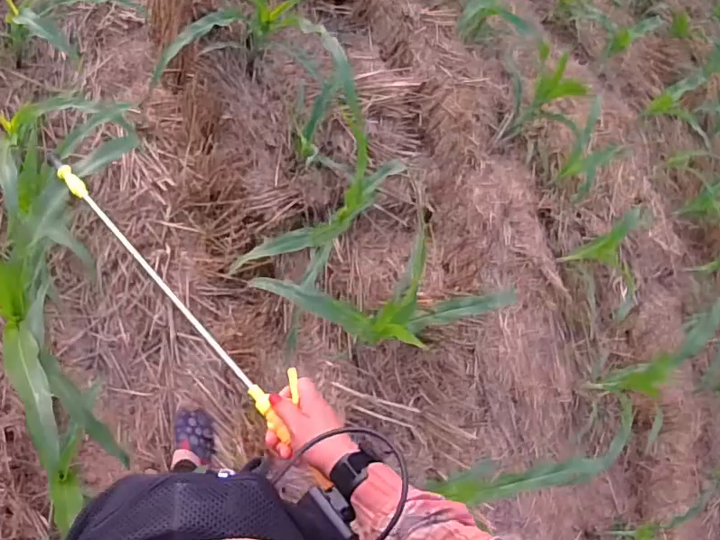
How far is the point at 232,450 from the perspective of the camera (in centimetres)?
118.8

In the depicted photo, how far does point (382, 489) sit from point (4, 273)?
0.704 metres

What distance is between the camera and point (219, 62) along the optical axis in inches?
54.83

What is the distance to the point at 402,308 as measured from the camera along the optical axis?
1106mm

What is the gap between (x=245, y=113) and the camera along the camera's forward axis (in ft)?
4.564

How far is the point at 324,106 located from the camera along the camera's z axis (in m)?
1.331

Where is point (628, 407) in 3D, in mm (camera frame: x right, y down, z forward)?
(760, 355, 1365)

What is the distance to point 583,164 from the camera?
5.938 ft

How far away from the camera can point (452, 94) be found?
168.4cm

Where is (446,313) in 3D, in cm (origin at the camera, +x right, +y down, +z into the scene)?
(18.4, 8.9, 115.0)

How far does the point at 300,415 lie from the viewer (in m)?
0.557

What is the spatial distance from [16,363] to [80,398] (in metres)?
0.189

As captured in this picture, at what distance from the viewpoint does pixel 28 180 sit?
0.958 metres

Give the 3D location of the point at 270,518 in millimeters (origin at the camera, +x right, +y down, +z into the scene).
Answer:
(-56, 182, 376)

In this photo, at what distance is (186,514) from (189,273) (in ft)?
3.221
